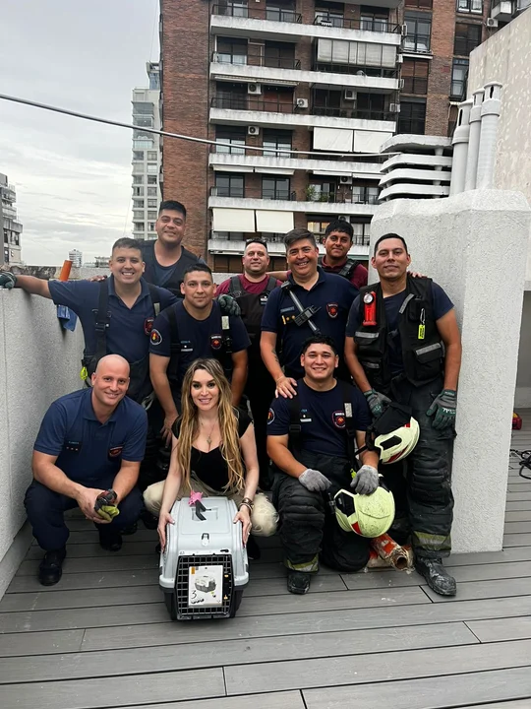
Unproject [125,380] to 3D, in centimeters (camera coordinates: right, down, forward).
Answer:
(-77, 14, 290)

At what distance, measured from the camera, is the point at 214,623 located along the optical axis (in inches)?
103

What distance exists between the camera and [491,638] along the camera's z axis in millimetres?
2535

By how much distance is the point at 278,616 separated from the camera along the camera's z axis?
2672 mm

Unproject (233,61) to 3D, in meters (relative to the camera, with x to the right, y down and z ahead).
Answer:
(-1.85, -16.91, 30.56)

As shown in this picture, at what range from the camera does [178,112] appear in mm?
30797

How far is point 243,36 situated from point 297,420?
3254 centimetres

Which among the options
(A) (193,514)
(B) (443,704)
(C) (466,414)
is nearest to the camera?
(B) (443,704)

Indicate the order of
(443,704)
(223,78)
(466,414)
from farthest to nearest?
(223,78), (466,414), (443,704)

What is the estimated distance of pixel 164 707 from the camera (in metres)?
2.07

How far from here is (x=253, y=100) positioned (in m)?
30.3

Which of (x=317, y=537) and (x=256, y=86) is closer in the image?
(x=317, y=537)

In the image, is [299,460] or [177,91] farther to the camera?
[177,91]

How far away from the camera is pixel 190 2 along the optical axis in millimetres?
30203

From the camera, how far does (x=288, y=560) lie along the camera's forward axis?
2.94m

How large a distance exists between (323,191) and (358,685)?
1229 inches

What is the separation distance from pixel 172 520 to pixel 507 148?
1157 cm

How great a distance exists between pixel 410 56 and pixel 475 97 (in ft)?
109

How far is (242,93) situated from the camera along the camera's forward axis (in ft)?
99.7

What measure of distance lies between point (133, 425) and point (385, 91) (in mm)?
33773

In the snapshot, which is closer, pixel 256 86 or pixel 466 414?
pixel 466 414

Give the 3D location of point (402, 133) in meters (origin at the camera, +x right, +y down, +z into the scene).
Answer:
(8.51, -13.70, 32.81)

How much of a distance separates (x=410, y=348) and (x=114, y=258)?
1902 millimetres
